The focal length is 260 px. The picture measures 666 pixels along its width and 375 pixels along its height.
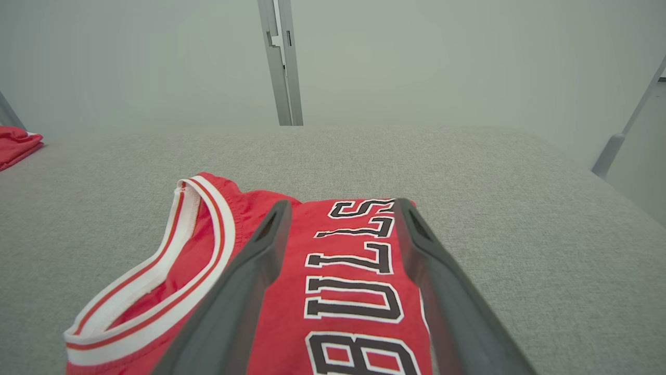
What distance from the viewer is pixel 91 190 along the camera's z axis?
317mm

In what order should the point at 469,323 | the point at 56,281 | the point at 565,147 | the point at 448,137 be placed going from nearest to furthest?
the point at 469,323
the point at 56,281
the point at 448,137
the point at 565,147

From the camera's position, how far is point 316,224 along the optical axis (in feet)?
0.74

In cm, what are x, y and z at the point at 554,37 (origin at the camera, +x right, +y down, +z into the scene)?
(55.9, -37.9, 62.0)

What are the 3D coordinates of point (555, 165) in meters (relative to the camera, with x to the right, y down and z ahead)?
(0.305, -0.030, 0.344)

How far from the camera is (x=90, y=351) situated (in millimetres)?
142

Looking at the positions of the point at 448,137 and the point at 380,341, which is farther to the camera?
the point at 448,137

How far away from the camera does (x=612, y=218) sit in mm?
255

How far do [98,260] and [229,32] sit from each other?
65.6 centimetres

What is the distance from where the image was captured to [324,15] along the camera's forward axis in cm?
63.6

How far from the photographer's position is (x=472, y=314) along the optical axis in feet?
0.20

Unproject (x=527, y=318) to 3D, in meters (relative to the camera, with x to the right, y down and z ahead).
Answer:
(0.142, 0.095, 0.182)

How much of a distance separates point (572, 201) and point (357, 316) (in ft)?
0.94

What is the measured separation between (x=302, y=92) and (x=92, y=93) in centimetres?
69.3

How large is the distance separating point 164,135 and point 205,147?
126 millimetres

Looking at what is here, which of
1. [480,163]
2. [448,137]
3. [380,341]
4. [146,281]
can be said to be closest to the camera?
[380,341]

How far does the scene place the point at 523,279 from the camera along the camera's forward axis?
20.4 cm

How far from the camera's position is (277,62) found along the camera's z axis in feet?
2.33

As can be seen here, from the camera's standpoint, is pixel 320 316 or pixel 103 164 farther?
pixel 103 164

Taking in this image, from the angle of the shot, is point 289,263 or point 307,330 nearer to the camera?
point 307,330

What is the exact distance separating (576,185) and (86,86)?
123.7 centimetres

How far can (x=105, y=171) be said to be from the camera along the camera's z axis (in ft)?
1.17

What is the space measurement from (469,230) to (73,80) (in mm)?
1169
